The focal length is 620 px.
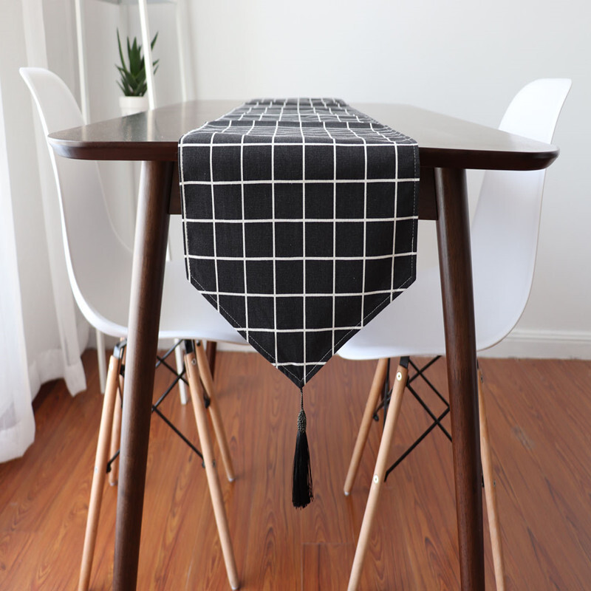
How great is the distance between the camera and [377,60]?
2.12 meters

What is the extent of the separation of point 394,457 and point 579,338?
1.07 m

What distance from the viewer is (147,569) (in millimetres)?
1306

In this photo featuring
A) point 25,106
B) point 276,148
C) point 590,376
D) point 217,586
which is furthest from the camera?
point 590,376

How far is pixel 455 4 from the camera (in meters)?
2.06

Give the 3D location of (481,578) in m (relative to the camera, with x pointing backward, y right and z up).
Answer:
(-1.04, 0.31, -0.47)

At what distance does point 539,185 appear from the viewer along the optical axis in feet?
3.83

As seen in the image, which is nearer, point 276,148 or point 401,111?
point 276,148

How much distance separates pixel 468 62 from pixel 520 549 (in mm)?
1541

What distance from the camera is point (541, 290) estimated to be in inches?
91.7

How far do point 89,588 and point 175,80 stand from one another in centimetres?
161

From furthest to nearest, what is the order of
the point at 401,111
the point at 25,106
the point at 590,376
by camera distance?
the point at 590,376, the point at 25,106, the point at 401,111

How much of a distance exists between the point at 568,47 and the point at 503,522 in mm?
1554

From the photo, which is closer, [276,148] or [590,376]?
[276,148]

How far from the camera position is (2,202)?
1.55 m

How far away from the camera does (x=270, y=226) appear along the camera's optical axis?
889 mm

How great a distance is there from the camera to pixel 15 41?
1.76 meters

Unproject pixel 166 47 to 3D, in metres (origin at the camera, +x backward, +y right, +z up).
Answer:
(-2.11, -0.44, 0.84)

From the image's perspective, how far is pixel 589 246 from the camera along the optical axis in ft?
7.47

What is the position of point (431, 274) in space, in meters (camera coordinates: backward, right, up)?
(-1.53, 0.33, 0.05)

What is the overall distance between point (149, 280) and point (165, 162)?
0.60 ft

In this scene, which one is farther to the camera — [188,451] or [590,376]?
[590,376]

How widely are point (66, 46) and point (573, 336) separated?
209 centimetres
